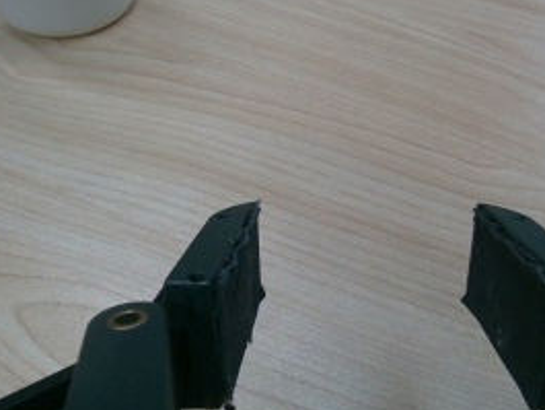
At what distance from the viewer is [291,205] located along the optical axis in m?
0.17

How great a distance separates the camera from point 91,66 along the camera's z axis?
22.7 centimetres

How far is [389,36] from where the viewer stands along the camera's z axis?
0.23m

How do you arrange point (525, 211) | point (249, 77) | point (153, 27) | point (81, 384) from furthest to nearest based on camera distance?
point (153, 27), point (249, 77), point (525, 211), point (81, 384)

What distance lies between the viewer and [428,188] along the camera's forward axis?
17.4 centimetres

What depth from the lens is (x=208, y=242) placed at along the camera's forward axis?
0.285ft

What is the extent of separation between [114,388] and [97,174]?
142mm

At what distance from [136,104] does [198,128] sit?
3.3 centimetres

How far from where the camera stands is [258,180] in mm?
181

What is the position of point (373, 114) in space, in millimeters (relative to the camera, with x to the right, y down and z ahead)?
(46, -41, 200)

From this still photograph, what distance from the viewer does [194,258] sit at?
0.08 meters

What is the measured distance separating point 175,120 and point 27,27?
0.323 feet

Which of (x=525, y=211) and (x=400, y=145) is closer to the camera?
(x=525, y=211)

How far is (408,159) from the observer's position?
0.18 m

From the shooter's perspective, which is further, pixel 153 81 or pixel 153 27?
pixel 153 27

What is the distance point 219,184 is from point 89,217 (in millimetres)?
49

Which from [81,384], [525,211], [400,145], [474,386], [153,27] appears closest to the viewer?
[81,384]

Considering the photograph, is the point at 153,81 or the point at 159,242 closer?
the point at 159,242

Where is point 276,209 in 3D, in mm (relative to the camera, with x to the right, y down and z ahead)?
(2, 2, 172)

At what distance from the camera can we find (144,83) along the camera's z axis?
0.22 m

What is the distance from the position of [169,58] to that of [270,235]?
0.382ft

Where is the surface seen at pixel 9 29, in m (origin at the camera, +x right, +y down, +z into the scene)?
(-0.134, -0.090, 0.248)

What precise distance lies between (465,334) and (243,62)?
161 millimetres
